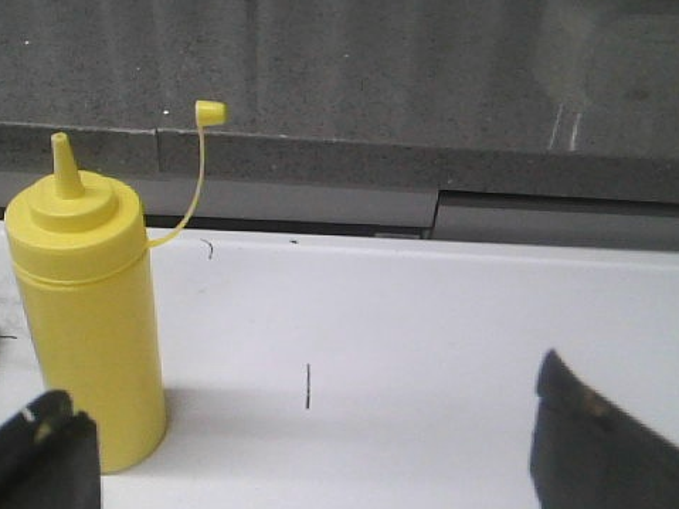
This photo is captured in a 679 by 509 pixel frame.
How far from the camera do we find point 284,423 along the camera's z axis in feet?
1.425

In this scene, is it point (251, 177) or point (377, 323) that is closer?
point (377, 323)

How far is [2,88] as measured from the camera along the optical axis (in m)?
0.555

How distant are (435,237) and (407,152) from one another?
3.91 inches

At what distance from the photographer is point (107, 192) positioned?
1.020ft

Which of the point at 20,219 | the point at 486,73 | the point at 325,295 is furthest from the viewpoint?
the point at 486,73

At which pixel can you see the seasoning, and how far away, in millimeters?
(90, 304), 312 millimeters

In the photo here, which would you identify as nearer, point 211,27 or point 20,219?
point 20,219

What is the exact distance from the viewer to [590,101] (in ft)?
2.032

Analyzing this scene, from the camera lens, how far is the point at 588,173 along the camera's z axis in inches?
21.69

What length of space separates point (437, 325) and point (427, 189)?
0.117m

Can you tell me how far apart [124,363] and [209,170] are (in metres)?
0.234

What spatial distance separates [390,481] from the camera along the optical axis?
410 mm

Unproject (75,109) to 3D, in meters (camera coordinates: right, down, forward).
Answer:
(-0.207, -0.113, 0.536)

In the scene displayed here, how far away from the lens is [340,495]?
0.399m

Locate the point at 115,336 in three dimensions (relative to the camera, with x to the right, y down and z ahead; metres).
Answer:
(-0.108, 0.040, 0.331)

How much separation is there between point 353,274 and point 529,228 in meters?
0.160

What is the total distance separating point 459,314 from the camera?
1.736 ft
